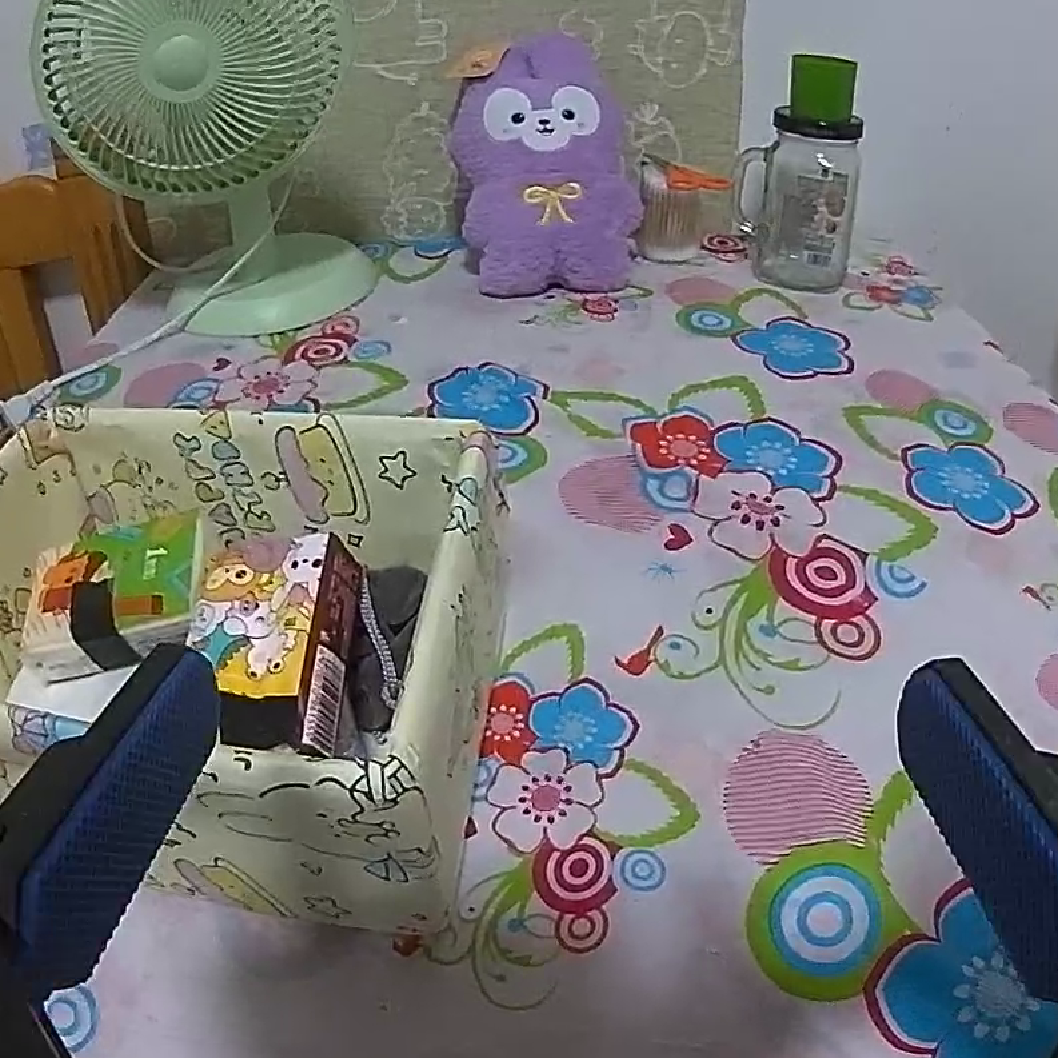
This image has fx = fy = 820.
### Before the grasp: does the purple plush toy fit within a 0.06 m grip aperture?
No.

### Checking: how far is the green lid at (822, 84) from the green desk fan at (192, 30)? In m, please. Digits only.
0.448

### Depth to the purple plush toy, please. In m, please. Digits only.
0.604

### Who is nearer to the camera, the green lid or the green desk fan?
green desk fan

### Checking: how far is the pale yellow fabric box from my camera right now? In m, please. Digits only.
0.182

